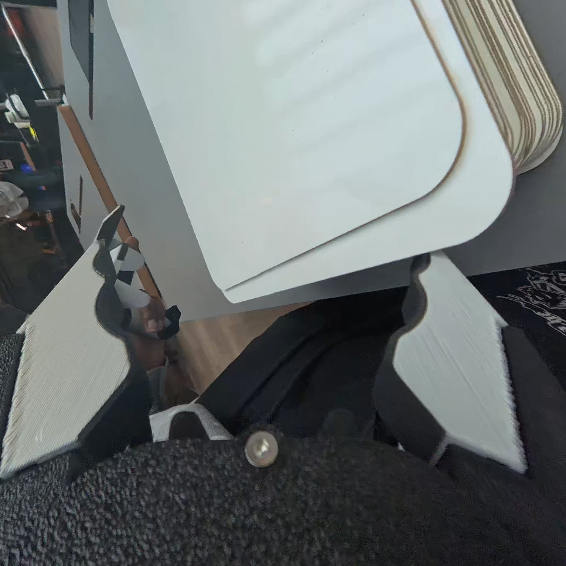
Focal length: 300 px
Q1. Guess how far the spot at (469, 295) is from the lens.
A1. 9.7 cm.

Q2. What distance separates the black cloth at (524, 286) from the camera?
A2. 23.3 cm.

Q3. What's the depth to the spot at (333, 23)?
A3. 11.7 cm.

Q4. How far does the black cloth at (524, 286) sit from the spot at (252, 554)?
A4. 26.4 cm.

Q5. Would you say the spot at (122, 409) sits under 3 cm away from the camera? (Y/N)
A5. N.

